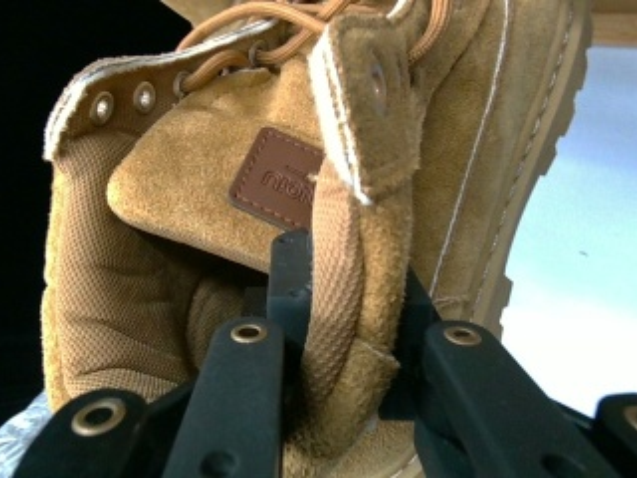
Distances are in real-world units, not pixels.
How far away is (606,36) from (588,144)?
0.08 meters

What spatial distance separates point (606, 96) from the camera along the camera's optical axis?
1.091 ft

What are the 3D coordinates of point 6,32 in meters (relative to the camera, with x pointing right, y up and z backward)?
(-0.658, 0.436, -0.869)

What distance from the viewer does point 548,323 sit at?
1.111 feet

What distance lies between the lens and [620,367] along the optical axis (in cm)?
30.7

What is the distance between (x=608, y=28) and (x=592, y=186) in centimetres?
11.6

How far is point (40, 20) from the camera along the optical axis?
88.5 cm

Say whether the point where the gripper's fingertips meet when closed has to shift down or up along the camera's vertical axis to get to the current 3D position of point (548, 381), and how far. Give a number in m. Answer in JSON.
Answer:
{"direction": "down", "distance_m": 0.100}

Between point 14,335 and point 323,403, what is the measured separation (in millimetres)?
1258

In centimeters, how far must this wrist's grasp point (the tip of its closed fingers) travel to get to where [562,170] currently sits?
30.5

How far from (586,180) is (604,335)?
11.4 cm

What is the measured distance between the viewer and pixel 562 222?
0.34 meters

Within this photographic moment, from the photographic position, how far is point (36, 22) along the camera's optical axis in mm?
883

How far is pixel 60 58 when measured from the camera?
3.056 ft

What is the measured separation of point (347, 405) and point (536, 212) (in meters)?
0.33

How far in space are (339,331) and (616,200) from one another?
0.33 meters

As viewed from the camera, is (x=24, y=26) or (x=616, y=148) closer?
(x=616, y=148)

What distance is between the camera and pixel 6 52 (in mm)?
881

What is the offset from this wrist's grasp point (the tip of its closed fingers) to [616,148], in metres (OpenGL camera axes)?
(0.213, 0.072, -0.212)

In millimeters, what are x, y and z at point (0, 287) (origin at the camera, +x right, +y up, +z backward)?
(-772, -119, -1001)

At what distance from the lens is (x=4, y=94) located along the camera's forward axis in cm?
90.1

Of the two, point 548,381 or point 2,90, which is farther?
point 2,90

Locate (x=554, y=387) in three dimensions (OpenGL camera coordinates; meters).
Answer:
(0.175, -0.110, -0.330)

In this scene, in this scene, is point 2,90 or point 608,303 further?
point 2,90

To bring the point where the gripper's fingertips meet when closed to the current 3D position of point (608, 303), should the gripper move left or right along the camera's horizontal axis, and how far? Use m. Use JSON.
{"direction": "right", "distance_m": 0.202}
